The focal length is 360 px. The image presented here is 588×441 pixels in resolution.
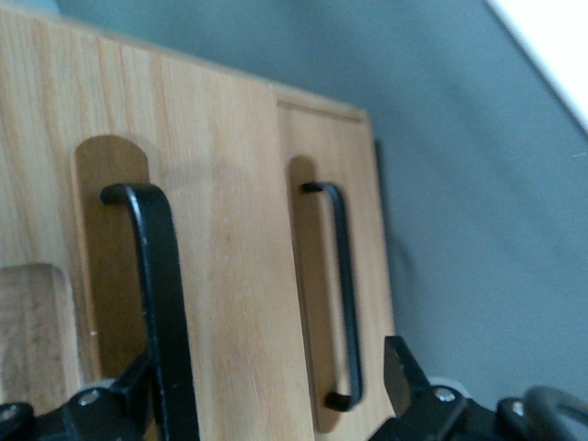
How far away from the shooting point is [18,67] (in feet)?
0.42

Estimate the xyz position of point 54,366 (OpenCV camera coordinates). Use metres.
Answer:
(-0.092, 0.055, 0.133)

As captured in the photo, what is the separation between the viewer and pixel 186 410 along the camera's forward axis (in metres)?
0.13

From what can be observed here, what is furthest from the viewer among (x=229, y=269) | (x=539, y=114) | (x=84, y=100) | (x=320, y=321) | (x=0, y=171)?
(x=539, y=114)

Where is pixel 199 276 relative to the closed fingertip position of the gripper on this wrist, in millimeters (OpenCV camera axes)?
(-40, -26, 23)

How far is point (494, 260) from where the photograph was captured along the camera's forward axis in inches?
11.87

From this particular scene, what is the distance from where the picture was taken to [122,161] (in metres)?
0.15

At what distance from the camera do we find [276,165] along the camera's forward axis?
221 millimetres

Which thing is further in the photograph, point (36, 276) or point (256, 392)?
point (256, 392)

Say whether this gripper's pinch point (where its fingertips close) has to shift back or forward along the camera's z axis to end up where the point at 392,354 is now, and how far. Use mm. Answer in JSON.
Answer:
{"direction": "back", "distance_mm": 33}

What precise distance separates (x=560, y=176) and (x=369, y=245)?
15.2 cm

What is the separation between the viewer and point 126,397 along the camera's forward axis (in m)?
0.11

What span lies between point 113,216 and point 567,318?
320 millimetres

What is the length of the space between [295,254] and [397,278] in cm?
17.5

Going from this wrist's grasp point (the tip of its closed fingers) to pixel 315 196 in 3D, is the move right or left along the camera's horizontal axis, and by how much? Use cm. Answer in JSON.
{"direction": "right", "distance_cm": 2.2}

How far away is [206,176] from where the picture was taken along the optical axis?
184mm

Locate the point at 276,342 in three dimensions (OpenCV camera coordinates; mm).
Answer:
(-13, 73, 212)

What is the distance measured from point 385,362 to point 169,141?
137 millimetres

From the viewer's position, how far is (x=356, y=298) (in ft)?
0.87

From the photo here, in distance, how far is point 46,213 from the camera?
0.13 m

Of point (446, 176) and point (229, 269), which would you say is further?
point (446, 176)

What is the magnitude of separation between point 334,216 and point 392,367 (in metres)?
0.14

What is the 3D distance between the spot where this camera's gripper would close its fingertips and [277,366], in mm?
67

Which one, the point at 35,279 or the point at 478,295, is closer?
the point at 35,279

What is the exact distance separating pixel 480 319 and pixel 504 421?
25.5cm

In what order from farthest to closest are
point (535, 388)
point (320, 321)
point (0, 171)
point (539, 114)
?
point (535, 388) > point (539, 114) > point (320, 321) > point (0, 171)

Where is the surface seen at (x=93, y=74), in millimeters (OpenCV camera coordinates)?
(-85, -61, 146)
